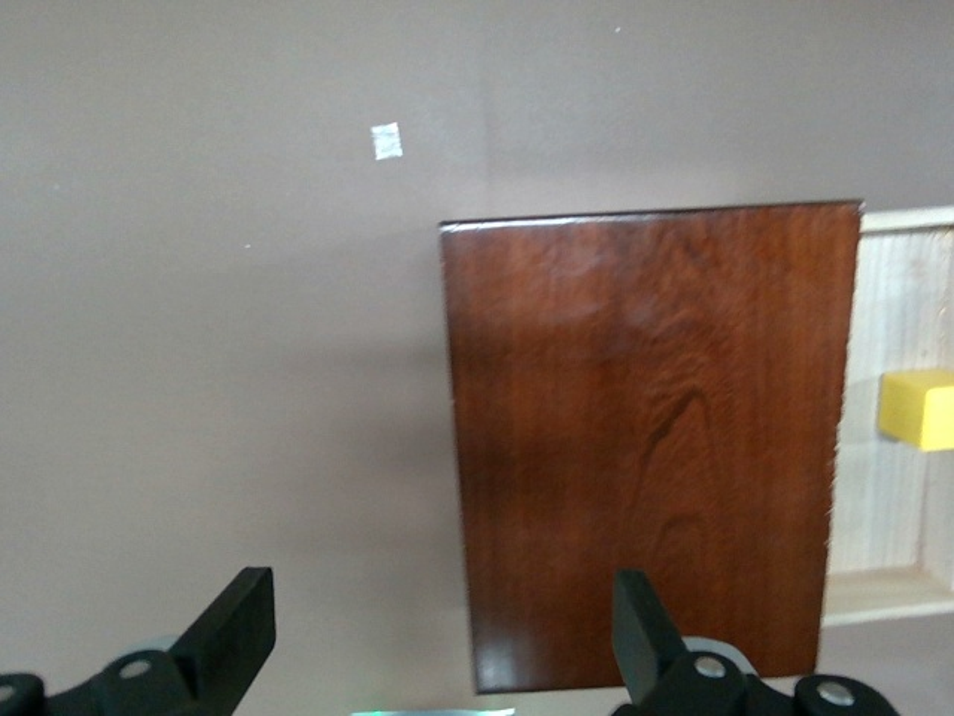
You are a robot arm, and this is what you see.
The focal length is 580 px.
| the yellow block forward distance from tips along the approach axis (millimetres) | 272 |
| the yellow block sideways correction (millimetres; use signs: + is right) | +339 |
